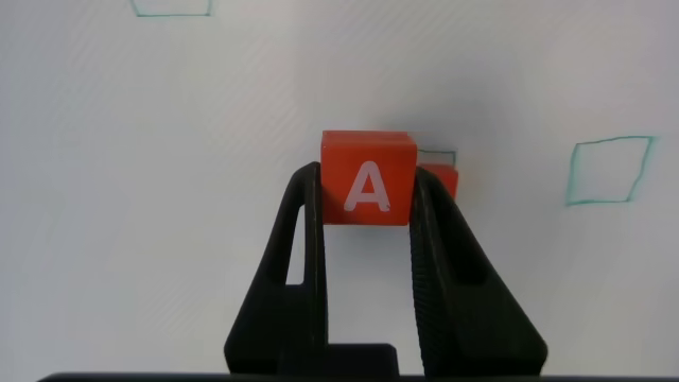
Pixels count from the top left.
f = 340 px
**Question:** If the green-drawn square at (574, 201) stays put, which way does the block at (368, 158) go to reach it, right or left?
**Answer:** Right

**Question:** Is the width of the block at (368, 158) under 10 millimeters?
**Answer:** Nope

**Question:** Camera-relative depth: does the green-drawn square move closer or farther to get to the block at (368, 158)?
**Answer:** Closer

